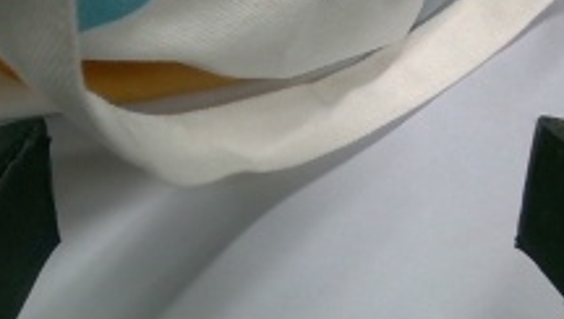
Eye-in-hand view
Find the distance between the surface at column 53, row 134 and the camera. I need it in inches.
6.6
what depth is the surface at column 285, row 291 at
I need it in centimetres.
16.1
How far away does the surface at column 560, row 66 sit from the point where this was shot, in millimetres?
212
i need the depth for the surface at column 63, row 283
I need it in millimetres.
152
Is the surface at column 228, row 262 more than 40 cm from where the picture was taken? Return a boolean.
False
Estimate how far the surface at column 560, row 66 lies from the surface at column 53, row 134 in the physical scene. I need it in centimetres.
17.8
